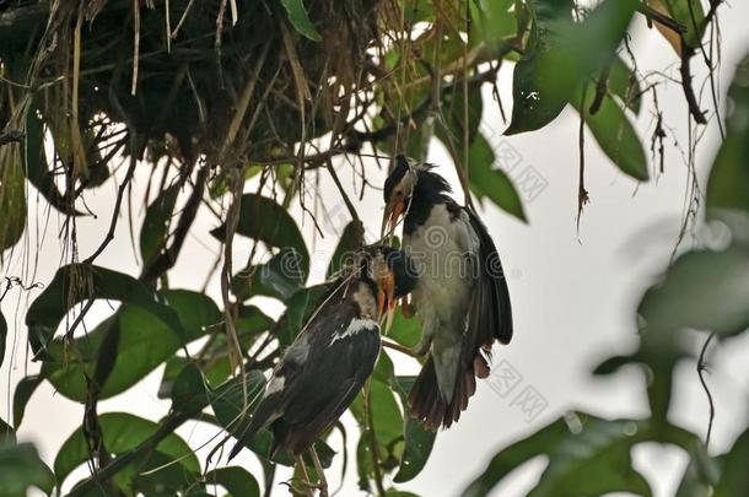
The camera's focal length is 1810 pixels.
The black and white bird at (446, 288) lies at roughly 1.60m from the camera.
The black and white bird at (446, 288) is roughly 0.09m across.
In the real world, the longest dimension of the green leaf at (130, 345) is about 0.17m.
